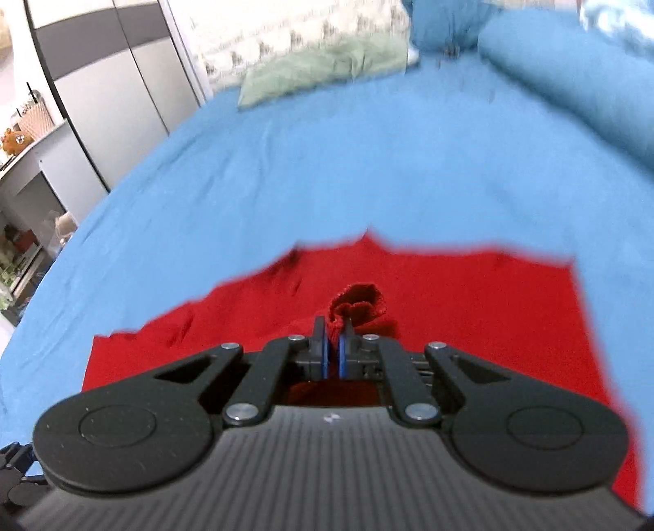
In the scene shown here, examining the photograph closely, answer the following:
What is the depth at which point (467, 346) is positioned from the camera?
19.7cm

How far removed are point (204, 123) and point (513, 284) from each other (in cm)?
105.2

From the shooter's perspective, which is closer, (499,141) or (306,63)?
(499,141)

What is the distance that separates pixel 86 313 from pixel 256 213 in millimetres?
321

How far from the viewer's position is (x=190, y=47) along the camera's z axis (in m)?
1.206

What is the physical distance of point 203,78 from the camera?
4.306 feet

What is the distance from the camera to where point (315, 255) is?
1.035 feet

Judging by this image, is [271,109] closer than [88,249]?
No

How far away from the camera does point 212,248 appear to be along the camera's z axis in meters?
0.380

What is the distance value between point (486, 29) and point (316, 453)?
102.9 cm

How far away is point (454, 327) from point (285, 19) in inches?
55.67

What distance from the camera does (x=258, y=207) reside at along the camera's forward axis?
1.387ft

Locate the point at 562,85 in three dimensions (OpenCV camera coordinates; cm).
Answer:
(42.6, -31.7, 36.9)

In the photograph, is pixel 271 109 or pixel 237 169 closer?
pixel 237 169

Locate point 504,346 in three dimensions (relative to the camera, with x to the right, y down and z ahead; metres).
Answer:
(0.124, 0.064, 0.186)

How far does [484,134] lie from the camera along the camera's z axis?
421 millimetres

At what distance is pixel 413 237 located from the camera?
0.300 meters

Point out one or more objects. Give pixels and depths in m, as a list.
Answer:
- sweater [469, 310]: 0.219 m
- grey wardrobe [110, 90]: 0.836 m
